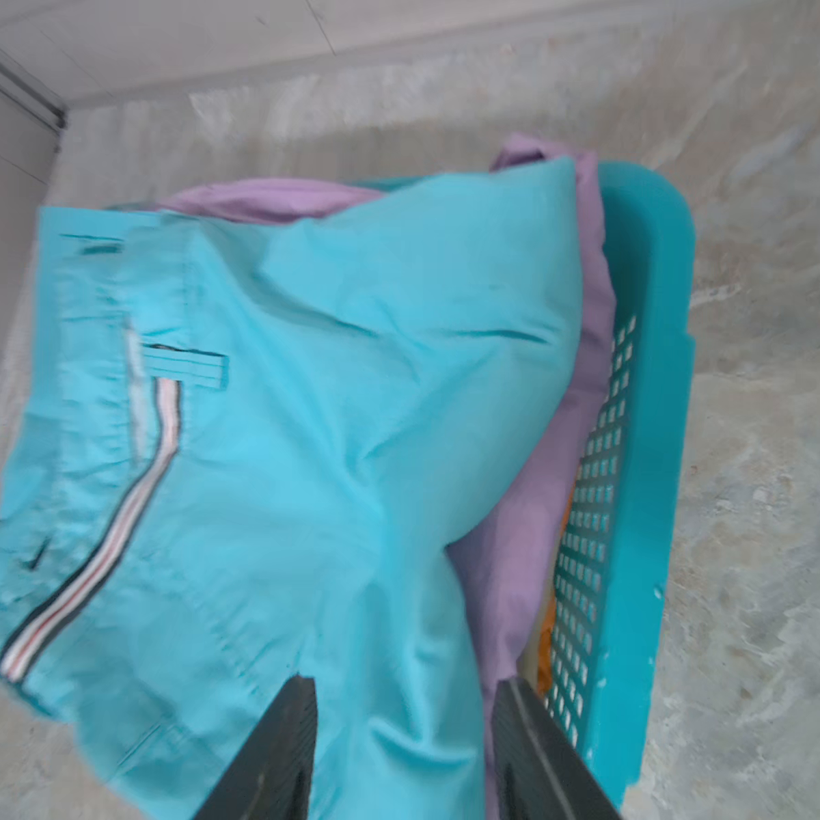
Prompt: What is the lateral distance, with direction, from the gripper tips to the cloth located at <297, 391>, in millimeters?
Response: Close to 46 mm to the left.

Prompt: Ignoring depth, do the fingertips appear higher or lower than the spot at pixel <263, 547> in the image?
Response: In the image, the fingertips appear lower than the spot at pixel <263, 547>.

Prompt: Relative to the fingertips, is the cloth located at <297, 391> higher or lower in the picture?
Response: The cloth located at <297, 391> is higher in the picture.

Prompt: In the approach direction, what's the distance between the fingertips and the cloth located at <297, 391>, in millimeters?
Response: I'd say 105 mm.

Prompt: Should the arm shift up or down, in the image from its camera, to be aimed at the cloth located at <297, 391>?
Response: Camera frame says up.

